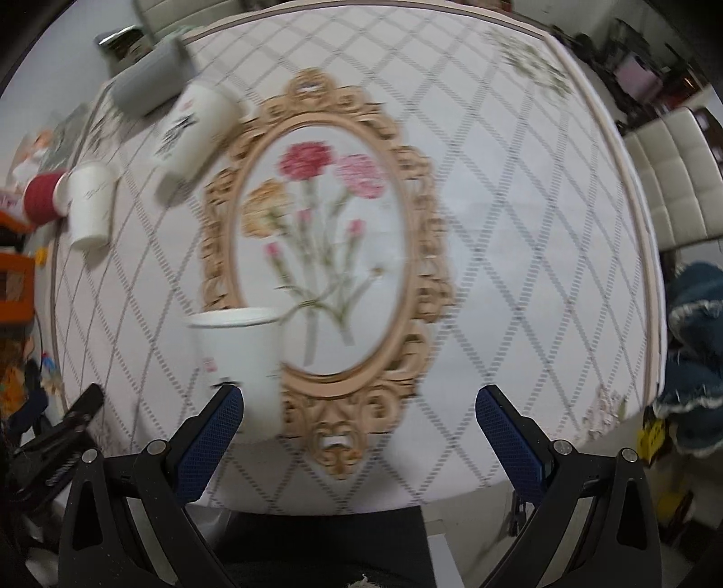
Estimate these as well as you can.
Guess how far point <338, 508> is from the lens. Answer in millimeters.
approx. 203 millimeters
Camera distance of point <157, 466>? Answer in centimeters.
approx. 5.3 centimeters
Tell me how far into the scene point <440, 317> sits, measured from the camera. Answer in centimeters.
approx. 21.0 centimeters
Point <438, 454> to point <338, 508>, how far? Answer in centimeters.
approx. 10.3 centimeters
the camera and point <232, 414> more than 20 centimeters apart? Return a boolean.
false
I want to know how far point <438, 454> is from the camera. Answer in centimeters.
approx. 20.6 centimeters
